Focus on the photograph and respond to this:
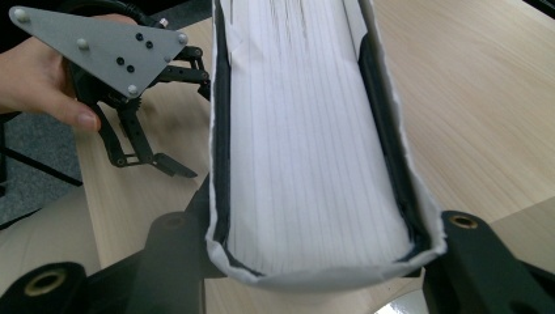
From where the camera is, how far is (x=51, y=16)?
16.1cm

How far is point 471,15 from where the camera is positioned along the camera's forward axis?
14.88 inches

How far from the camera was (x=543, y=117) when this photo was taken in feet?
0.98

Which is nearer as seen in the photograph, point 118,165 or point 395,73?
point 118,165

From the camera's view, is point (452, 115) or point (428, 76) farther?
point (428, 76)

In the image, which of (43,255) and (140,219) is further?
(43,255)

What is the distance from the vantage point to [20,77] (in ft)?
0.72

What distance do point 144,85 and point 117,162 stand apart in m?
0.08

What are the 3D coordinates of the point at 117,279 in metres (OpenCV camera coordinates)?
(-0.035, 0.027, 0.061)

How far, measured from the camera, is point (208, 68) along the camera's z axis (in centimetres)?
35.8

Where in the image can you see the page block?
(308,131)

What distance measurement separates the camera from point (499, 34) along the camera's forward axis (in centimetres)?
35.9

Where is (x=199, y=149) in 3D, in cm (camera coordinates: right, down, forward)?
(-8.3, -0.7, 30.5)

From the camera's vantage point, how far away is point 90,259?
31.7 centimetres

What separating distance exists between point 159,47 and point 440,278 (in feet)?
0.66

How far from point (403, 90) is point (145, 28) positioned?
270mm

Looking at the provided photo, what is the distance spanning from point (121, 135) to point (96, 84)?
3.56 inches

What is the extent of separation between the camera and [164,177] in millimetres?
291
